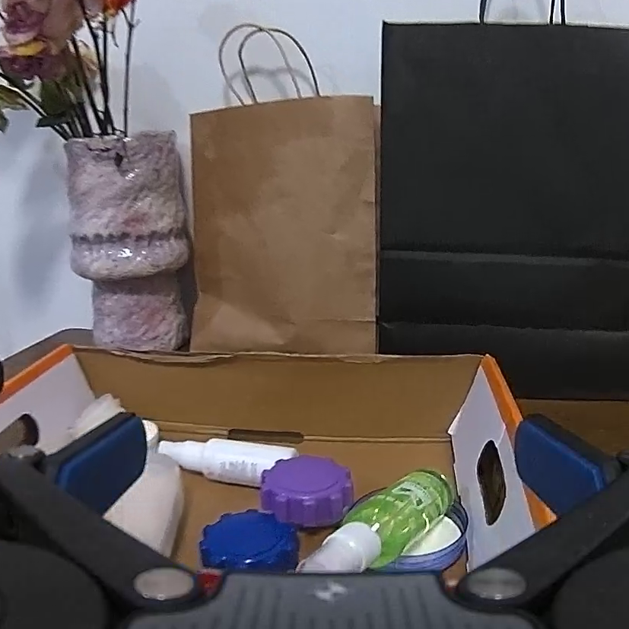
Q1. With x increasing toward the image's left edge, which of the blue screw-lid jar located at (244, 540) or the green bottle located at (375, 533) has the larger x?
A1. The blue screw-lid jar.

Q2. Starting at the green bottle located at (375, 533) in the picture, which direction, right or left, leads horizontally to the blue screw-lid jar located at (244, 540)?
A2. Left.

